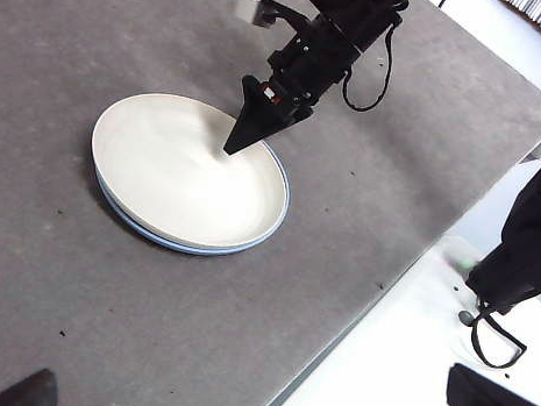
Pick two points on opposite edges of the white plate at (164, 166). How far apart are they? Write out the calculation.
Actual span ≈ 20.7 cm
Edge pixels: (96, 126), (282, 220)
Apparent span = √((282 − 96)² + (220 − 126)²) = 208 px
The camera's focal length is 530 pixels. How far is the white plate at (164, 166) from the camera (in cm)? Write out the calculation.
Distance = focal length × actual span / apparent span = 530 × 20.7 / 208 = 52.7 cm
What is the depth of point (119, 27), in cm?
67.8
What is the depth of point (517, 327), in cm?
58.9
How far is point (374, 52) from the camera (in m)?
0.844
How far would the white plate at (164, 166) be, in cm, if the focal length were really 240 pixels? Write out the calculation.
Distance = focal length × actual span / apparent span = 240 × 20.7 / 208 = 23.9 cm
